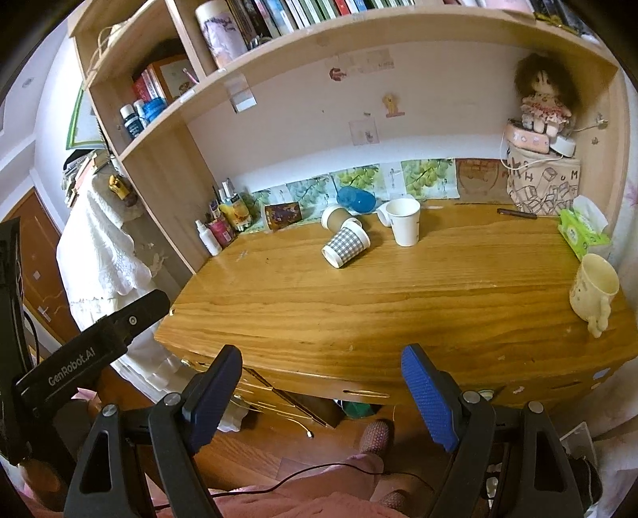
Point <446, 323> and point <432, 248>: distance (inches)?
7.5 in
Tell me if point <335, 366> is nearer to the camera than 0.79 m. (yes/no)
Yes
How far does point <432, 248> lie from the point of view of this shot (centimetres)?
47.9 cm
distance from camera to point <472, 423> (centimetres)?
5.9 cm
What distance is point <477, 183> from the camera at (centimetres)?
56.7 cm
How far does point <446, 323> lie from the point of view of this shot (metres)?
0.352 m
